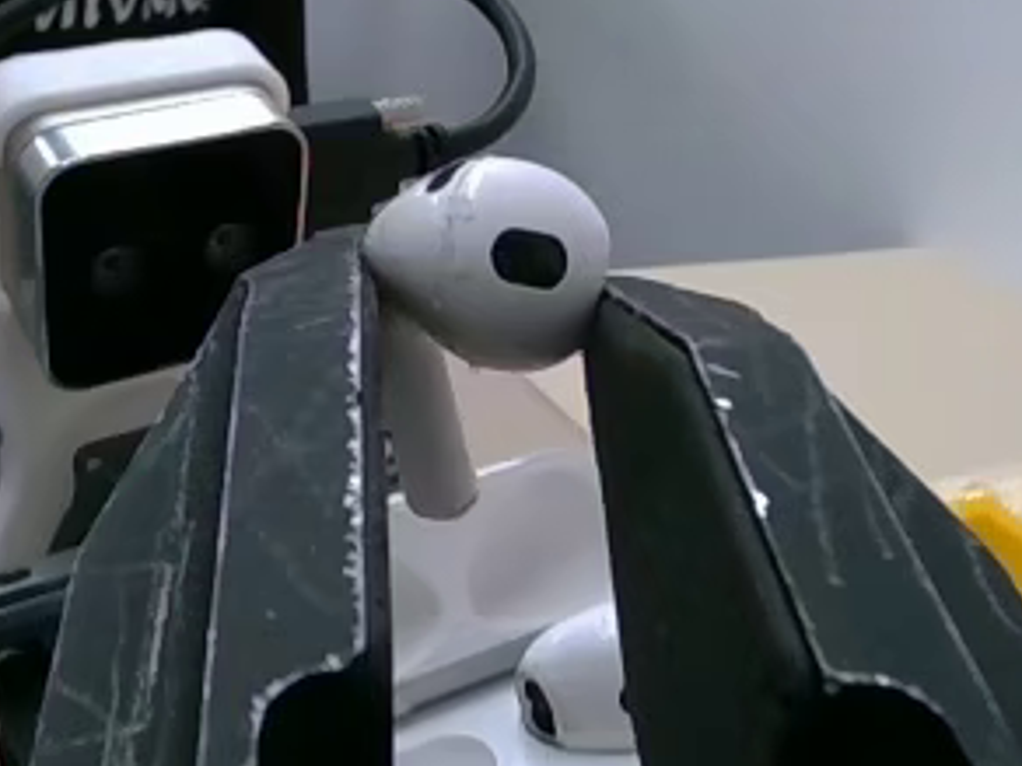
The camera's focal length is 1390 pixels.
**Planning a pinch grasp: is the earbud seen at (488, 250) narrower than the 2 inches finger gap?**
yes

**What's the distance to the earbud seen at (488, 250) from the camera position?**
The earbud seen at (488, 250) sits 3.9 inches from the camera.

